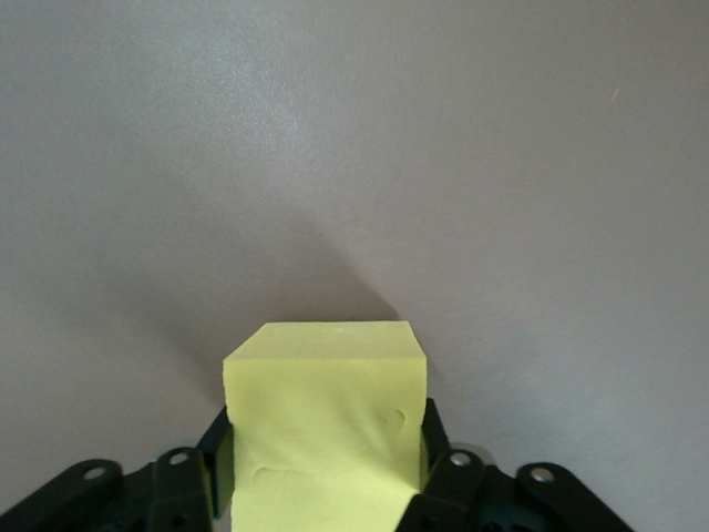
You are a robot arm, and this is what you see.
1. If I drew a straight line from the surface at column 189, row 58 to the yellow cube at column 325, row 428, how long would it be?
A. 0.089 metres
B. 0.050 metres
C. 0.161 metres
C.
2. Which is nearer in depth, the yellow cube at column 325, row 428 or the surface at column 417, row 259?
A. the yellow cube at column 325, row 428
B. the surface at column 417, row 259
A.
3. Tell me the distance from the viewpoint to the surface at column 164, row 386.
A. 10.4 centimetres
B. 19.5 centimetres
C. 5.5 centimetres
B.
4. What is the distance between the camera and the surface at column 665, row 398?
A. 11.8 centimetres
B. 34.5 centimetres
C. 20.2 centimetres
C.
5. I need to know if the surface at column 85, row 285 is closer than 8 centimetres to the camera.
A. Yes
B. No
B.
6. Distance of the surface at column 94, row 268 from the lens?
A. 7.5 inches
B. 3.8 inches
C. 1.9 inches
A.
